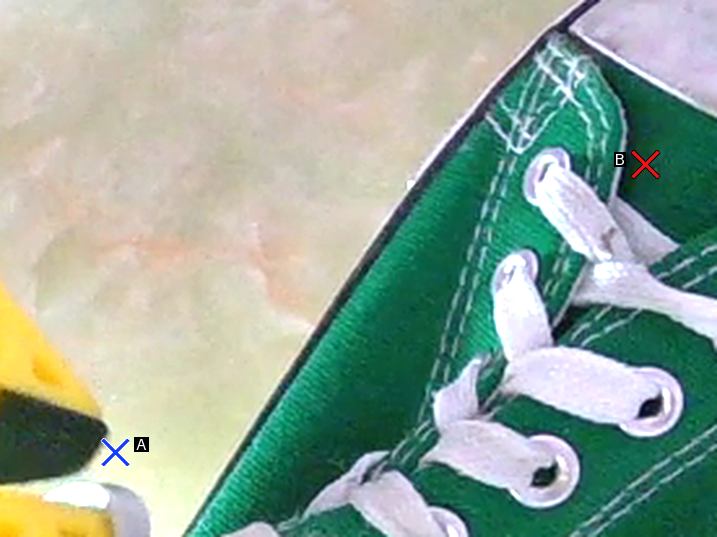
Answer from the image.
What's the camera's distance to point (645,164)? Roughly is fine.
15 cm
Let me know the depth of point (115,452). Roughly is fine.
22 cm
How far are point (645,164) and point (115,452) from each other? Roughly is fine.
13 cm
